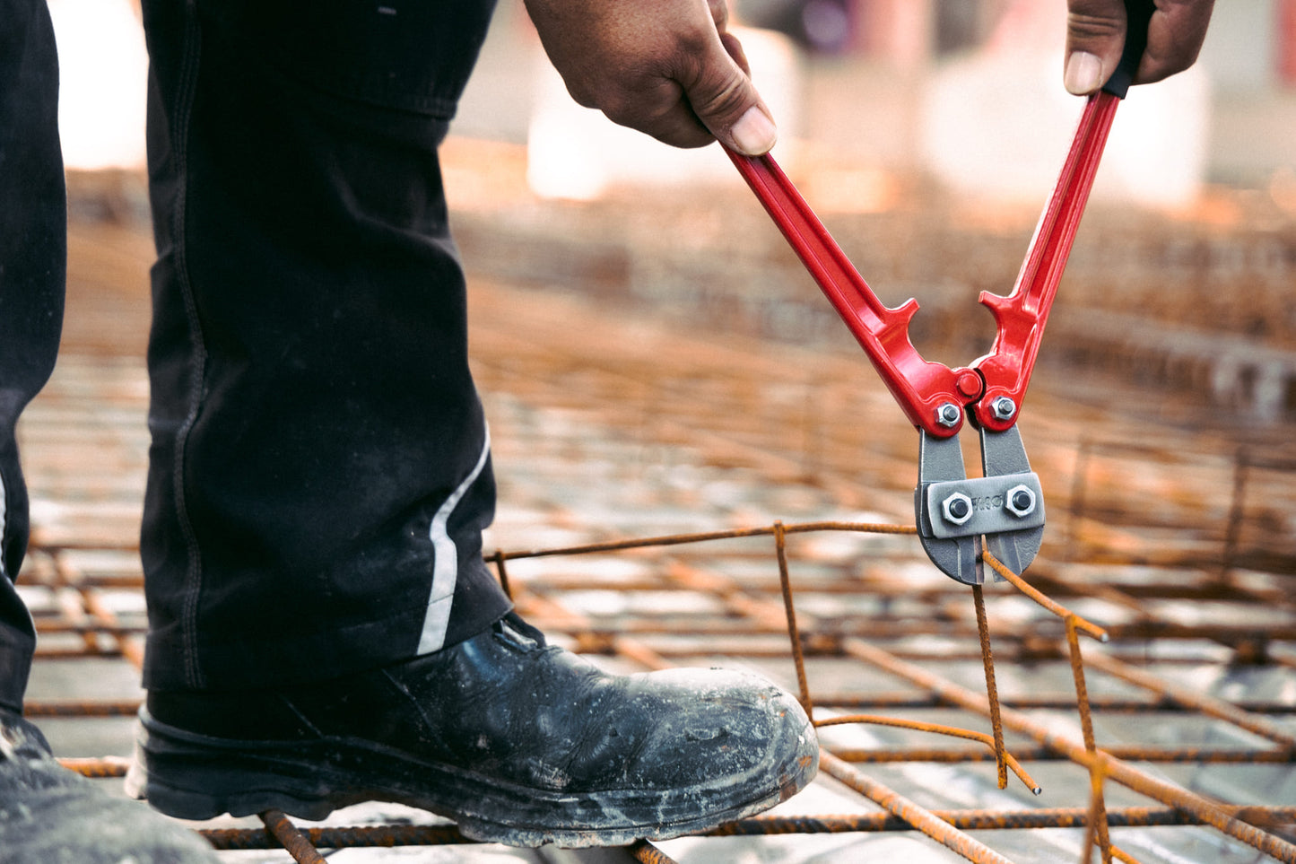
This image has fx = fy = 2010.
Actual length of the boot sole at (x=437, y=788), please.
30.4 cm

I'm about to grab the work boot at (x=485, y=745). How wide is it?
9.7 cm

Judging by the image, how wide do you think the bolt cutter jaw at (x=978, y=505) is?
6.1 cm

